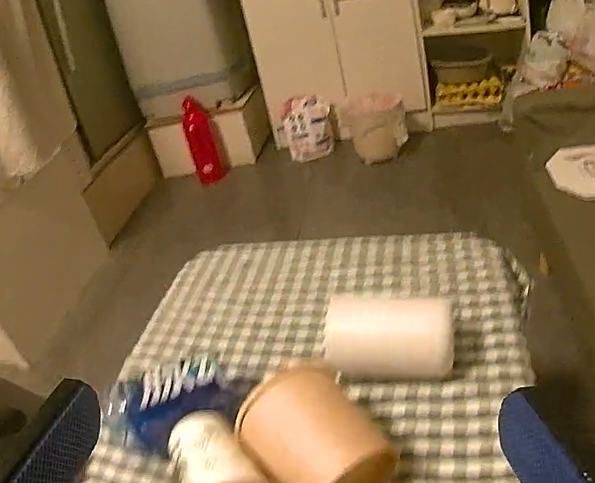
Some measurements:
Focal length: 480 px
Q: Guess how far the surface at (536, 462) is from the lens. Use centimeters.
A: 8.5 cm
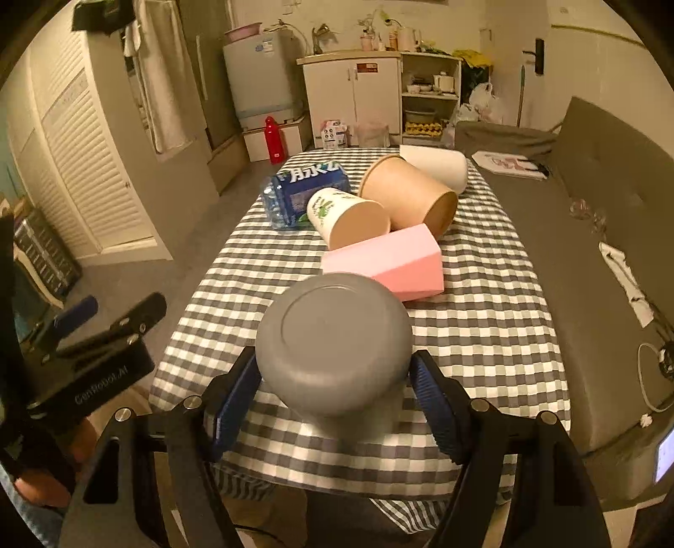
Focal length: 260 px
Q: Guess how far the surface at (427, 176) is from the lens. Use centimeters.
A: 25.2 cm
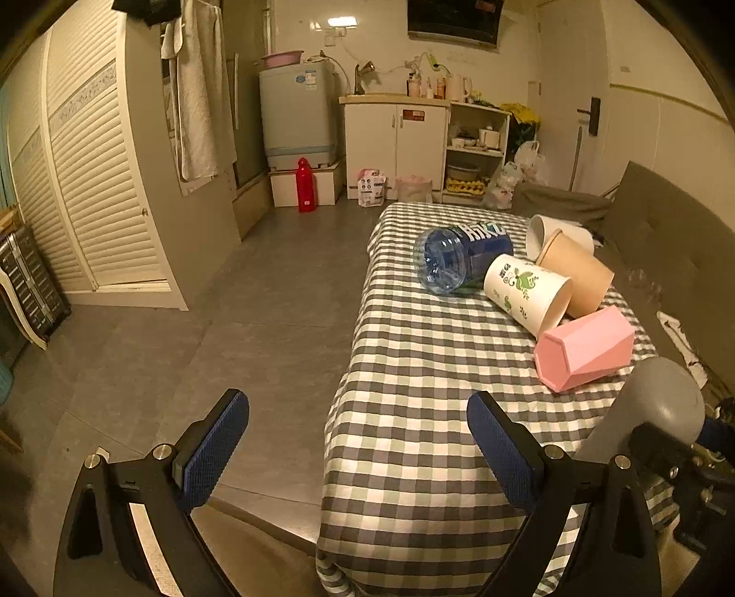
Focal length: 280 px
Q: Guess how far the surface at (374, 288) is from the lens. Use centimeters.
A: 30.9 cm
